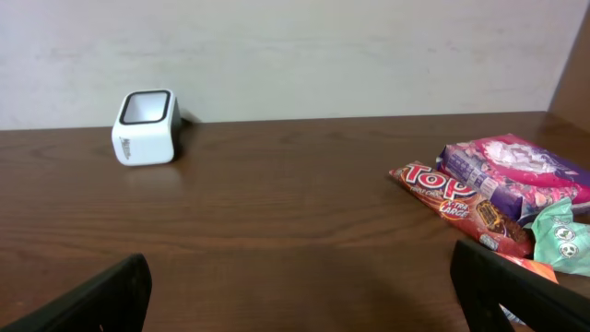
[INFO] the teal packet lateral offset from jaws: 244 mm right.
